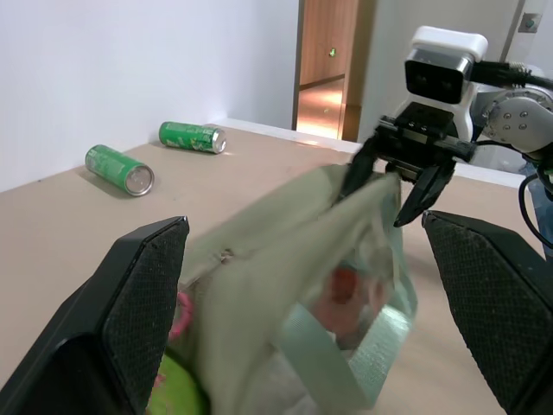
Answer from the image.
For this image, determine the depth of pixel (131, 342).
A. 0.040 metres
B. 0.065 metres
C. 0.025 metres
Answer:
B.
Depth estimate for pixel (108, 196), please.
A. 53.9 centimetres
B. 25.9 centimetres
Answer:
A.
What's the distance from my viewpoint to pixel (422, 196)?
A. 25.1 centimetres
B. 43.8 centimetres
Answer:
A.
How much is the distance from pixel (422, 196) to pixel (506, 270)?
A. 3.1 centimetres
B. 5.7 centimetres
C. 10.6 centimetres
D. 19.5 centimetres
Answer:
D.
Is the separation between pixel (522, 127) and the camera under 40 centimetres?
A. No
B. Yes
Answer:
B.
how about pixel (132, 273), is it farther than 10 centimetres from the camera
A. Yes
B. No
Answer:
B.
